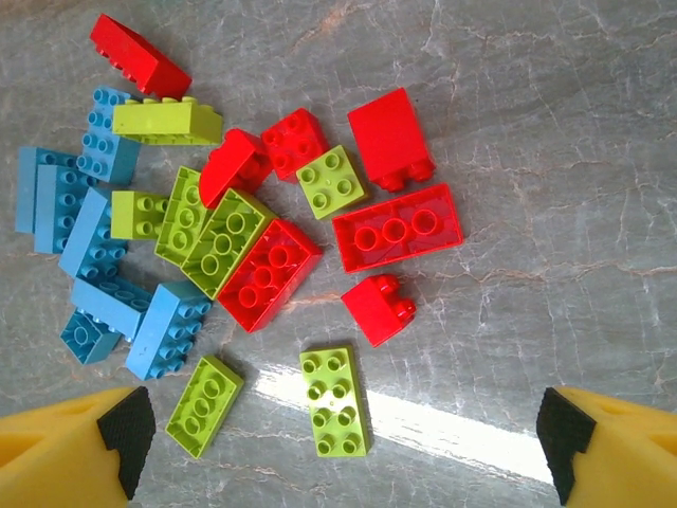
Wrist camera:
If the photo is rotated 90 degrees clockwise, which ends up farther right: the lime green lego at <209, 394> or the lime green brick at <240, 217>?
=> The lime green brick
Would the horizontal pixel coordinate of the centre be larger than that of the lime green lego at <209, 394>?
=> Yes
